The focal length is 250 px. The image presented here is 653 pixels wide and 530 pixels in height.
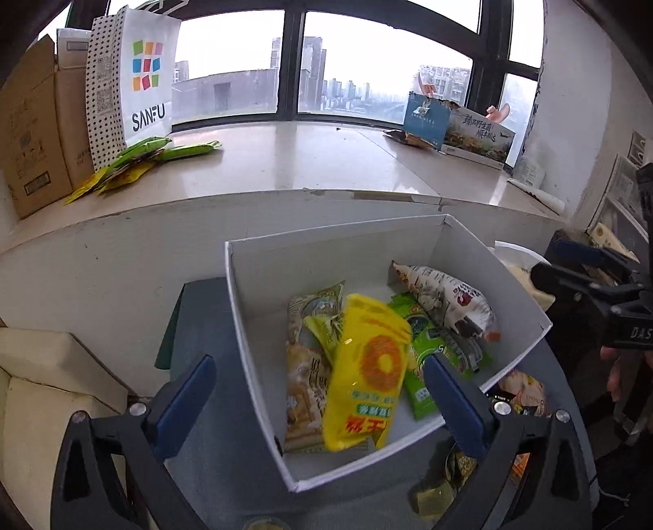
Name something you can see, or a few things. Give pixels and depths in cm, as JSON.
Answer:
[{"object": "white printed pack", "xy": [445, 298], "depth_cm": 26.9}, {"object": "white open box", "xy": [253, 310], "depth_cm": 28.8}, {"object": "yellow pack", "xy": [363, 375], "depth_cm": 17.9}]

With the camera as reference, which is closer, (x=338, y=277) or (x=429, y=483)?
(x=429, y=483)

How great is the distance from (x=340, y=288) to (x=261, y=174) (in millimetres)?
188

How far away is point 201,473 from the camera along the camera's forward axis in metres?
0.167

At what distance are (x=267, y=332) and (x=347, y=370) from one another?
5.49 inches

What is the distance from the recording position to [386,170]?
379mm

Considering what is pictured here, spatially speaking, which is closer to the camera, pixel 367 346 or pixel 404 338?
pixel 367 346

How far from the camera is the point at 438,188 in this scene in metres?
0.354

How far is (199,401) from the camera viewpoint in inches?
3.32

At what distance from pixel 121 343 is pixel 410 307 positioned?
575mm

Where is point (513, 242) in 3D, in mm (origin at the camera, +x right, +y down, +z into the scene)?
(420, -88, 429)

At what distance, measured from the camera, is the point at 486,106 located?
63.6cm

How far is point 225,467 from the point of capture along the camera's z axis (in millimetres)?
178

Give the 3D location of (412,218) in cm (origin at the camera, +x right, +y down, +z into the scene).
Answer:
(11.2, -7.9, 28.9)

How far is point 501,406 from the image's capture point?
0.202 ft

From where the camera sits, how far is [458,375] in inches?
3.28

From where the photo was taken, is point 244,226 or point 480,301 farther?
point 244,226

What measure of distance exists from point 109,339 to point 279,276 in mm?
461
